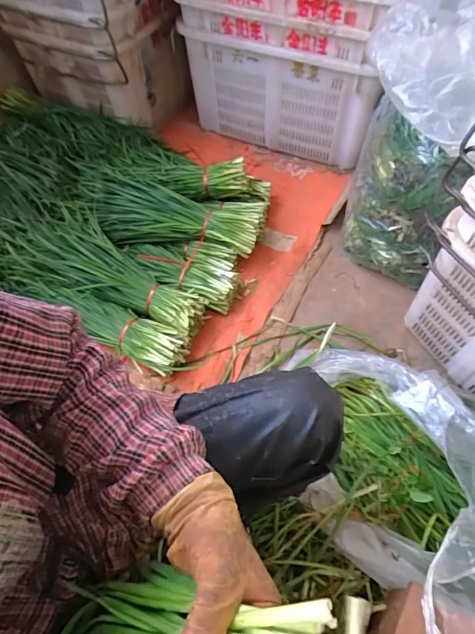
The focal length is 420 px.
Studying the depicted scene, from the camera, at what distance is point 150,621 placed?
0.995ft

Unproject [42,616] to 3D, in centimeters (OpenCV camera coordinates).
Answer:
(-18.8, 28.8, 40.0)

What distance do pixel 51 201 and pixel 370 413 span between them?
967 mm

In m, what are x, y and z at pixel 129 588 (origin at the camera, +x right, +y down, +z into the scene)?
(-0.088, 0.222, 0.340)

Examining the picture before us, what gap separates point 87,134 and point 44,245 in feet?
1.436

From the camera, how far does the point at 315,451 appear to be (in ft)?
1.598

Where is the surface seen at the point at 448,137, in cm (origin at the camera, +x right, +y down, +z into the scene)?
(38.9, -33.0, 76.4)

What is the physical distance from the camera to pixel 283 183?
1.302 meters

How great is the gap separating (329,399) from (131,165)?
0.991 meters

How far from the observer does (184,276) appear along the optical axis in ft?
3.465

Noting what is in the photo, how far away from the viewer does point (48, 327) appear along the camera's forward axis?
371mm

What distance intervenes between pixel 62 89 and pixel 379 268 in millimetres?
1112

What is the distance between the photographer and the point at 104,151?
123.7cm

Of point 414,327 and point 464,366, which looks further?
point 414,327

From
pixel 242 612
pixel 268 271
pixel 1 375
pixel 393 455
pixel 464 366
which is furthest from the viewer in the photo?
pixel 268 271

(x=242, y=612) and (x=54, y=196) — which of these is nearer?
(x=242, y=612)

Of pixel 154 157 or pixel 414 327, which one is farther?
pixel 154 157

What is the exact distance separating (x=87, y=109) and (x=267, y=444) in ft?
4.149

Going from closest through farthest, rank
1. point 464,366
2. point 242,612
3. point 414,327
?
point 242,612
point 464,366
point 414,327

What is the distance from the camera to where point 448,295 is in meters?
0.865

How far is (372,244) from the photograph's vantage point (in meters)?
1.065

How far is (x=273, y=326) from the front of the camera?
1.044 metres

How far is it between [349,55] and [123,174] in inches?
26.06
